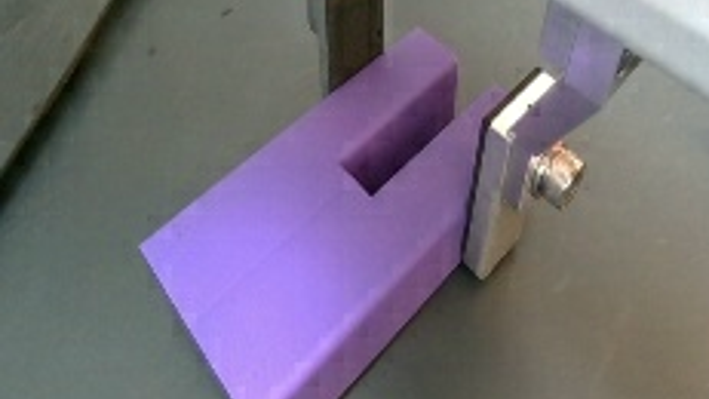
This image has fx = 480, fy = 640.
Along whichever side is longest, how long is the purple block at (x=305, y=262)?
10.9 cm
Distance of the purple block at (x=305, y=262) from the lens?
12.7 cm
